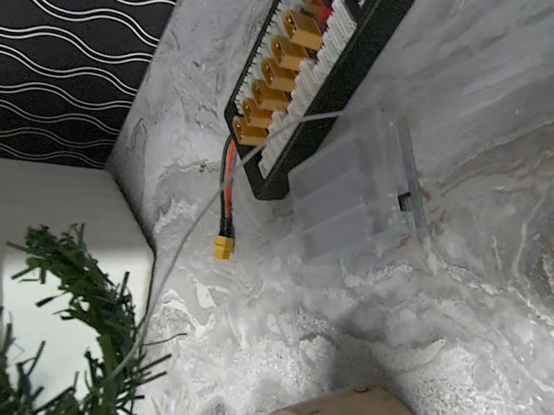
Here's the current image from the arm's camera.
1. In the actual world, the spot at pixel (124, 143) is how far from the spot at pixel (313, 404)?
Straight line: 17.3 in.
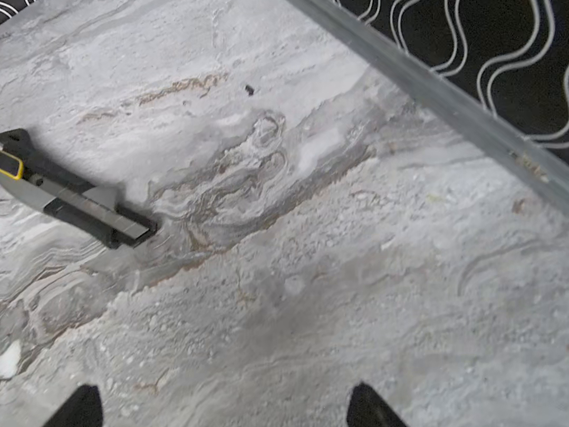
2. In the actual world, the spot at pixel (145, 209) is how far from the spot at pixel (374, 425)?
Straight line: 7.3 in.
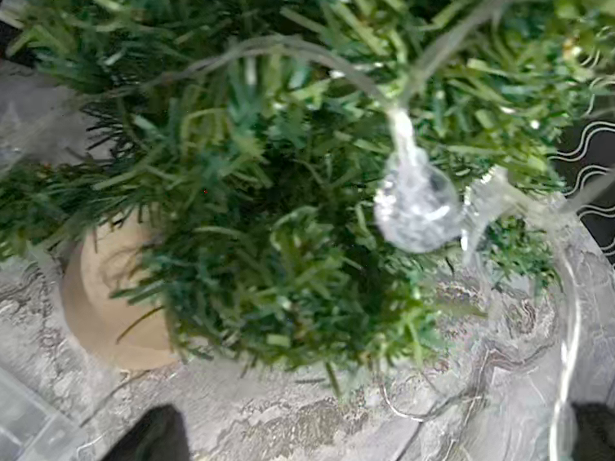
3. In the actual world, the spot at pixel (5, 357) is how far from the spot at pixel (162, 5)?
Straight line: 9.3 in.
